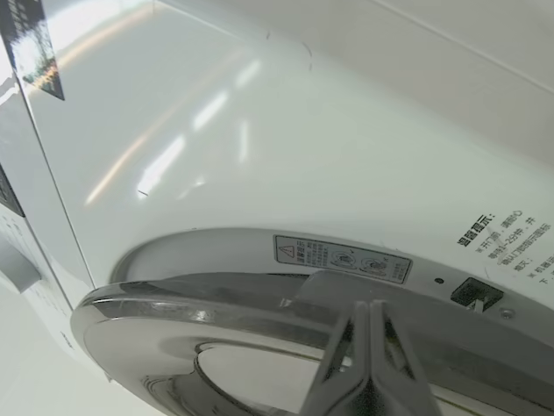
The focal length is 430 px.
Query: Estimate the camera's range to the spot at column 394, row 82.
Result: 12.5 cm
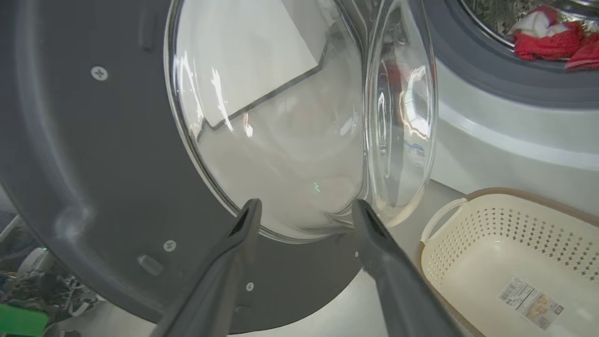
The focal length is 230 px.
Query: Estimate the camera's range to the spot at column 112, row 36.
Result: 12.8 cm
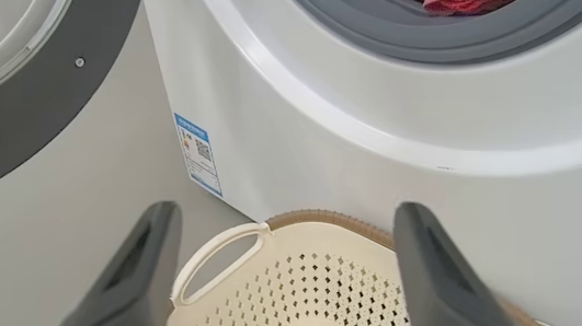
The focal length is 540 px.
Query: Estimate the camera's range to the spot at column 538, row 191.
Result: 34.9 cm
